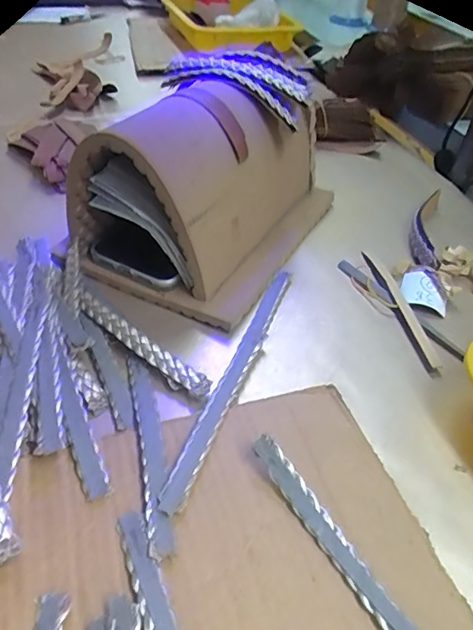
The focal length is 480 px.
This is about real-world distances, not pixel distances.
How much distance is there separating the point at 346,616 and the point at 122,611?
0.312 feet

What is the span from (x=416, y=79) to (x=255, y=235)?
0.408m

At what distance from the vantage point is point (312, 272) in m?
0.381

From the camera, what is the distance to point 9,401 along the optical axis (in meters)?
0.261

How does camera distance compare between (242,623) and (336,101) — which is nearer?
(242,623)

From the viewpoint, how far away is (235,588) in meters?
0.211

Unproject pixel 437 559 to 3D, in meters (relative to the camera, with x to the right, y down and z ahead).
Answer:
(0.096, 0.117, 0.226)

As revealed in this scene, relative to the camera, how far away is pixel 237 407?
0.283 metres

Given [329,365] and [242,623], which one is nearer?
[242,623]

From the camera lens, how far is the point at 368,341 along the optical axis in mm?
335

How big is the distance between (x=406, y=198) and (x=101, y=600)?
16.65 inches

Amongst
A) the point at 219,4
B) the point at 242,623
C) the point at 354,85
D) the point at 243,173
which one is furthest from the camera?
the point at 219,4

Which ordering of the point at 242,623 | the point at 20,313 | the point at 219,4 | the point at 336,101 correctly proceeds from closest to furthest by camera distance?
the point at 242,623, the point at 20,313, the point at 336,101, the point at 219,4

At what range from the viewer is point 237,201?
338 millimetres

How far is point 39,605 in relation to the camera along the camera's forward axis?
20.1cm

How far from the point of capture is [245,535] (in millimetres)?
230

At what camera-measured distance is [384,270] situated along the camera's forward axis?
386mm

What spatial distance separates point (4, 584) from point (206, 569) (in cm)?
8.8

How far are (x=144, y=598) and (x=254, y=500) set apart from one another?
67mm

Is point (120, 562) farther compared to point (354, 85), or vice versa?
point (354, 85)

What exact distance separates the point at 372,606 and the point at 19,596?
0.152m

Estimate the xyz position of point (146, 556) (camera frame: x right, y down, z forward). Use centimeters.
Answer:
(-4.0, 10.8, 21.2)

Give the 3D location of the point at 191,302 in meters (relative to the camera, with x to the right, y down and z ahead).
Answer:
(-0.032, -0.009, 0.337)
